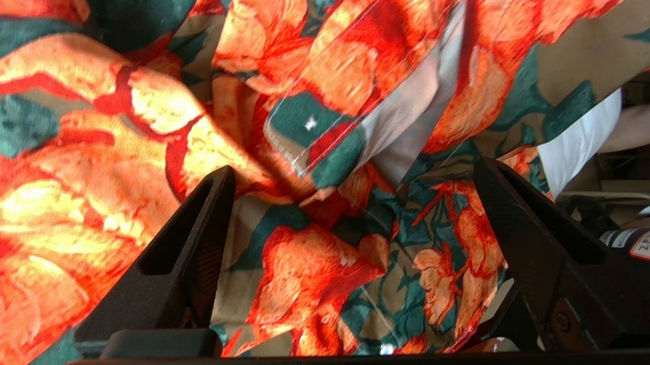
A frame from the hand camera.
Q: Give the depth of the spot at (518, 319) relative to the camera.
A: About 11.6 inches
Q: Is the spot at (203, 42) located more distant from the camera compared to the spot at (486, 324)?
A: No
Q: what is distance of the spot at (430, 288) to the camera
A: About 9.5 inches
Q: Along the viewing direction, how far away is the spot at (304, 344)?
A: About 7.4 inches
